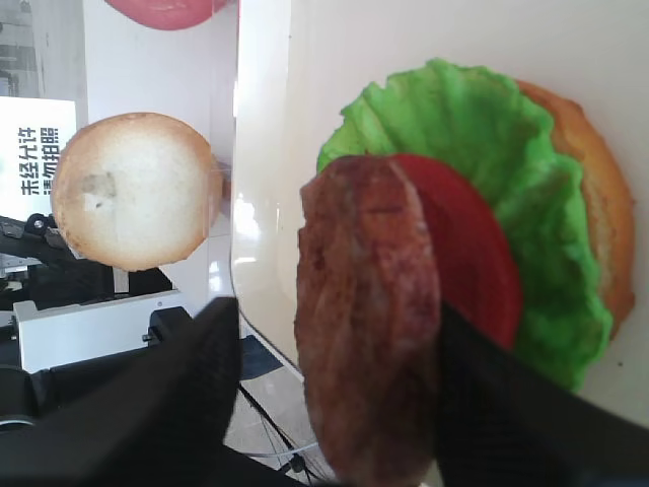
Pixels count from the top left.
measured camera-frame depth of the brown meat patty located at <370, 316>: 10.8 cm
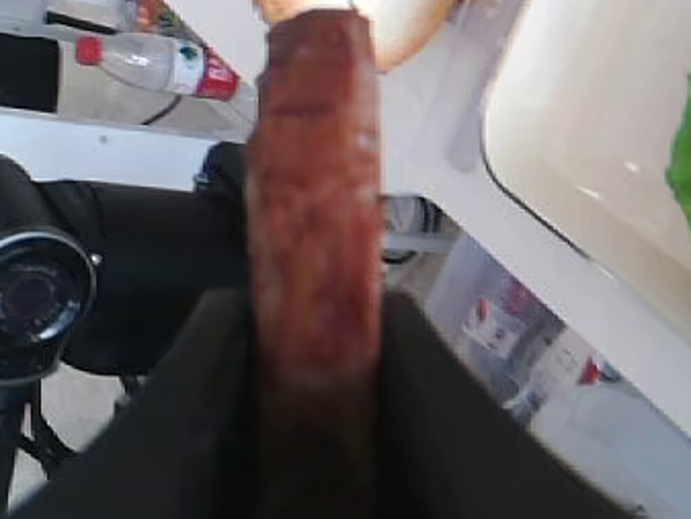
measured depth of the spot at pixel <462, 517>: 7.4 cm
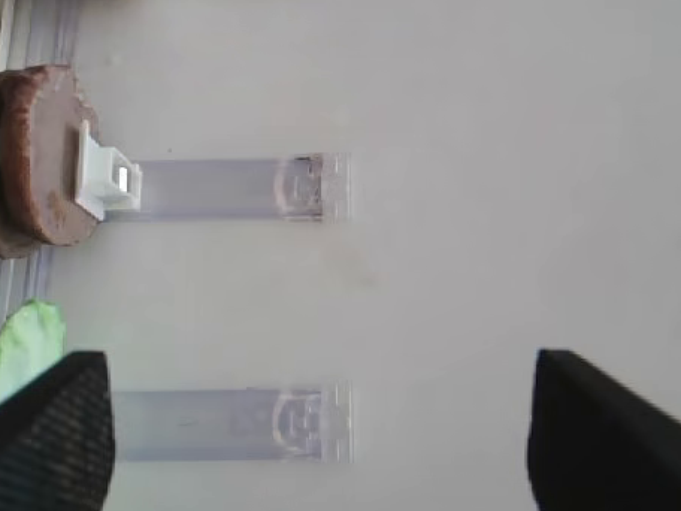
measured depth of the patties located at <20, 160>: 31.2 cm
